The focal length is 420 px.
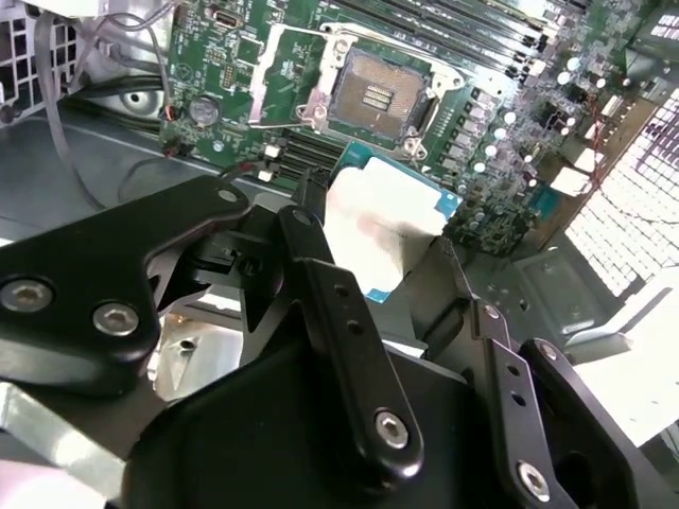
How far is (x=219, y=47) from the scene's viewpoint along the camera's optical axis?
278 millimetres

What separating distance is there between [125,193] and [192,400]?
0.824 feet

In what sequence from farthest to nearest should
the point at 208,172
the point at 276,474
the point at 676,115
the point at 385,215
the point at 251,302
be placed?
1. the point at 208,172
2. the point at 676,115
3. the point at 385,215
4. the point at 251,302
5. the point at 276,474

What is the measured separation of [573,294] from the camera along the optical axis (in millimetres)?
268

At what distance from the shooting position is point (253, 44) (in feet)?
0.905

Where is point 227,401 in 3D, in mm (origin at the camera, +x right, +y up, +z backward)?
(-17, -23, -65)

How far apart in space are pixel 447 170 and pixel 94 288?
11.55 inches

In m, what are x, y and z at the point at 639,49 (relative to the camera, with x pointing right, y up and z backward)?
(0.195, 0.131, -0.269)

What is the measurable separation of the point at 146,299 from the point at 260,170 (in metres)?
0.250

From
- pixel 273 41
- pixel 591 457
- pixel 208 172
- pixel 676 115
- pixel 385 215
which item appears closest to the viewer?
pixel 591 457

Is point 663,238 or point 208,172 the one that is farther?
point 208,172

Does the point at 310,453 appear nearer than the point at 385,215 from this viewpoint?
Yes

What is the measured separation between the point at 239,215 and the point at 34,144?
0.246 metres

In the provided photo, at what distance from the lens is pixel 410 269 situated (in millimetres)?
153

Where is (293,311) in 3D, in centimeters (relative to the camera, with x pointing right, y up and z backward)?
(-1.0, -1.3, -9.3)

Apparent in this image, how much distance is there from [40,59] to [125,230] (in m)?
0.187

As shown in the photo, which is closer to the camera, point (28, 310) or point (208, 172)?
point (28, 310)

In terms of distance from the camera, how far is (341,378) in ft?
0.227

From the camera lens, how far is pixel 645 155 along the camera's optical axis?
0.858ft

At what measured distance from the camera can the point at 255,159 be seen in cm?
32.1

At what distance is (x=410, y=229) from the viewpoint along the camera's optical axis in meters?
0.149

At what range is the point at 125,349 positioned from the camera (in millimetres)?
62

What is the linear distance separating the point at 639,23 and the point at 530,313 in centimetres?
19.7
